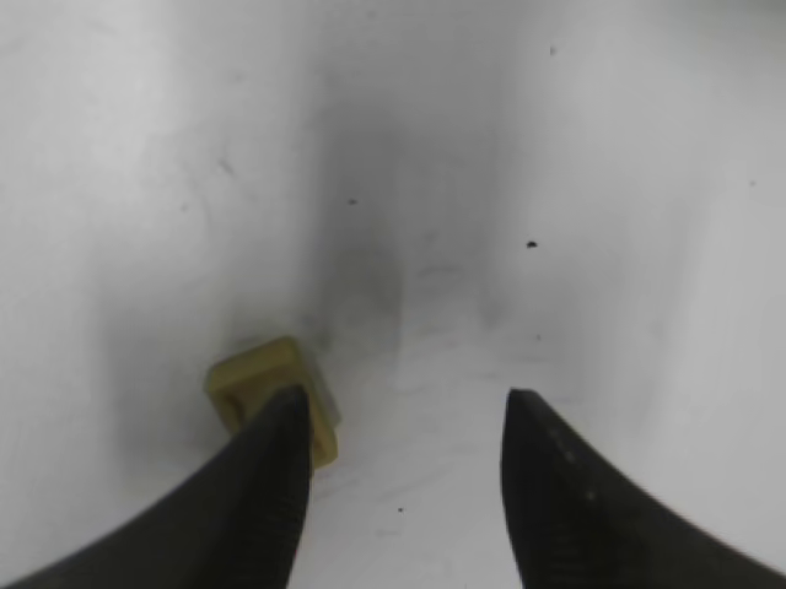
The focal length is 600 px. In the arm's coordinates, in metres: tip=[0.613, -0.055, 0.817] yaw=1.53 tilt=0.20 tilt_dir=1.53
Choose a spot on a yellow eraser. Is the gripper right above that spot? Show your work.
Yellow eraser: at (243, 381)
Where the gripper would land: (372, 344)
Offset right in the picture ≈ -0.033 m
Offset up in the picture ≈ -0.003 m
Picture right, in the arm's axes = (cos(yaw), sin(yaw)) = (cos(1.53), sin(1.53)) = (0.041, 0.999)
Picture up, in the arm's axes = (-sin(yaw), cos(yaw)) = (-0.999, 0.041)
Move = offset right * picture right + offset up * picture up = -0.033 * (0.041, 0.999) + (-0.003) * (-0.999, 0.041) = (0.002, -0.033) m
Target = tip + move = (0.613, -0.055) + (0.002, -0.033) = (0.615, -0.088) m
Distance to move = sqrt(0.002^2 + (-0.033)^2) = 0.033 m
Lined up (within 0.02 m)? 0.033 >= 0.02, so no
